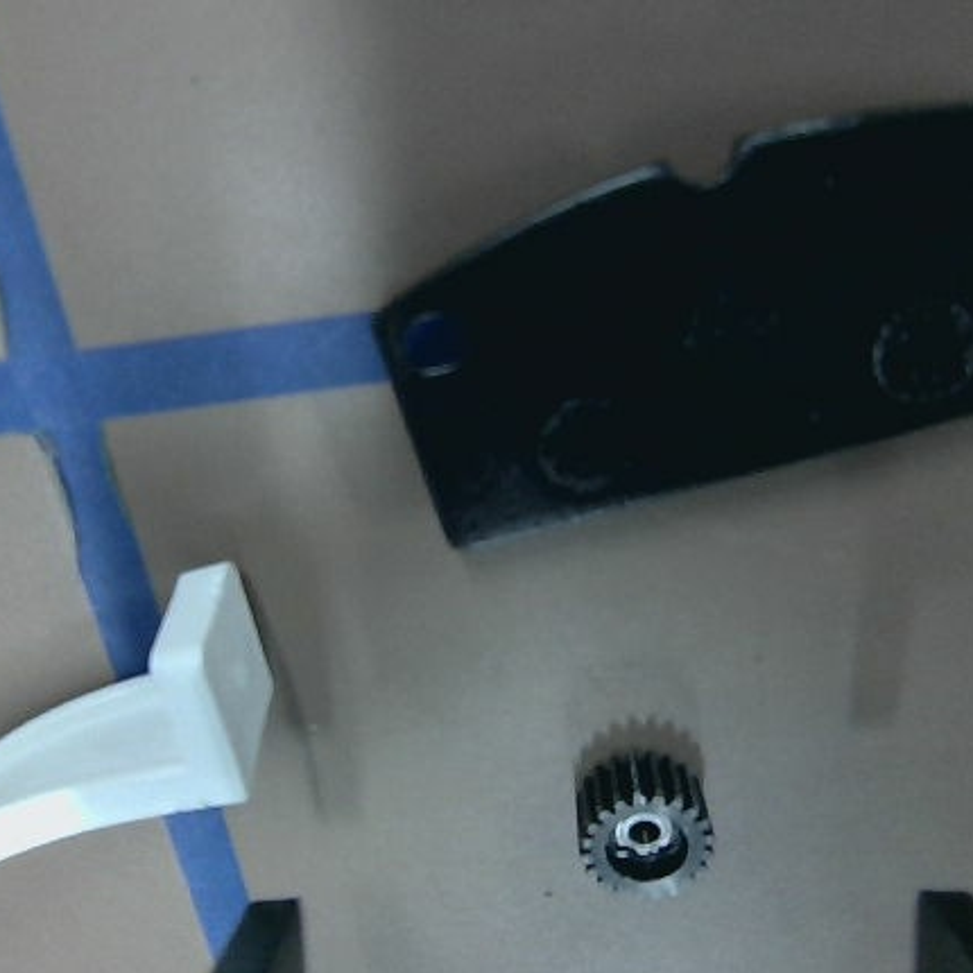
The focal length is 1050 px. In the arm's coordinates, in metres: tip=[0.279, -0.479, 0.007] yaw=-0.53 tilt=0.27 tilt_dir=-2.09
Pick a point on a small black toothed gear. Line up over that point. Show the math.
Small black toothed gear: at (643, 824)
Spot straight below the gripper: (599, 888)
Gap right in the image: about 0.007 m
Gap up in the image: about 0.010 m
Image right, in the arm's axes = (cos(yaw), sin(yaw)) = (cos(-0.53), sin(-0.53)) = (0.863, -0.506)
Image up, in the arm's axes = (-sin(yaw), cos(yaw)) = (0.506, 0.863)
Move = gap right * image right + gap up * image up = 0.007 * (0.863, -0.506) + 0.010 * (0.506, 0.863) = (0.011, 0.005) m
Goal = tip + move = (0.279, -0.479) + (0.011, 0.005) = (0.290, -0.474) m
Length of the move = sqrt(0.011^2 + 0.005^2) = 0.012 m
Lined up before moving (within 0.02 m)? 0.012 < 0.02, so yes
